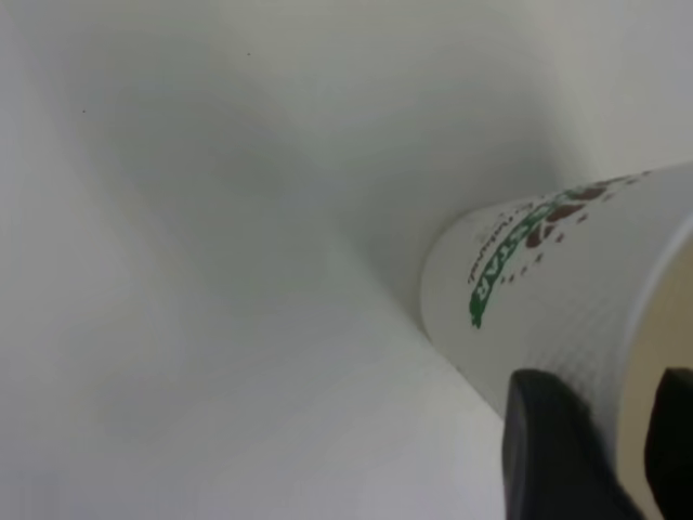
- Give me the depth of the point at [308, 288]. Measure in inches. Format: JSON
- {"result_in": 9.3}
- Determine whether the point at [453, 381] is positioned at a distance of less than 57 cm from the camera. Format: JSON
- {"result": true}
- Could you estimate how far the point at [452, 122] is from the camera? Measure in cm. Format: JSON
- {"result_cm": 23.8}
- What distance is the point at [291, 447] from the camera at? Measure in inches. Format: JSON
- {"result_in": 9.6}
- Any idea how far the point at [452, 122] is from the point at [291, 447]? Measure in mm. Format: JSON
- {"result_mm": 132}
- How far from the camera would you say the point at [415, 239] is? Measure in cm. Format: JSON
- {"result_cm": 24.1}
